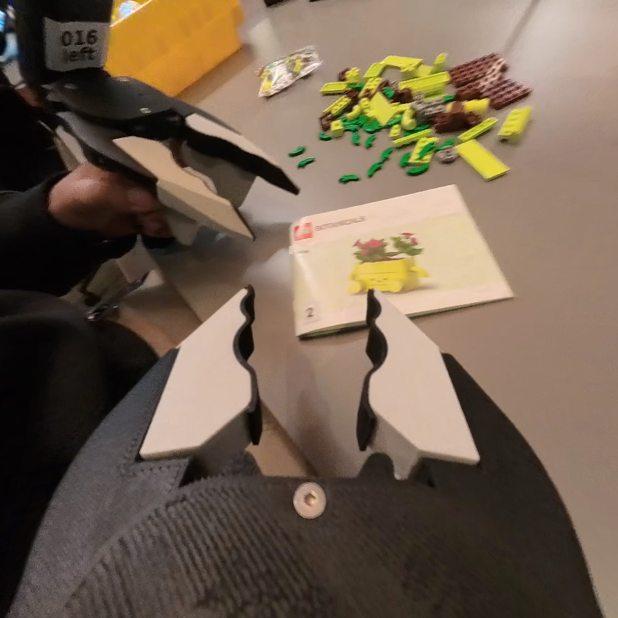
**Question:** What is the distance between the camera and the spot at pixel (x=172, y=57)?
1) 11 inches 2) 7 inches 3) 17 inches
**Answer:** 3

**Question:** Checking: how far is the spot at pixel (x=538, y=22) from my camera right now?
1) 8 inches 2) 11 inches
**Answer:** 2

**Question:** When you look at this photo, can you tell me which of the two, the spot at pixel (x=311, y=587) or the spot at pixel (x=64, y=59), is positioned farther away from the camera that took it?
1) the spot at pixel (x=311, y=587) 2) the spot at pixel (x=64, y=59)
**Answer:** 2

**Question:** what depth is the spot at pixel (x=561, y=177) at
1) 16 inches 2) 8 inches
**Answer:** 2

**Question:** Could you check if the spot at pixel (x=473, y=251) is closer to the camera than 4 inches?
1) Yes 2) No
**Answer:** 2

**Question:** How far does the camera sit from the spot at pixel (x=440, y=100)?
1) 1 inch 2) 5 inches 3) 3 inches 4) 10 inches
**Answer:** 4

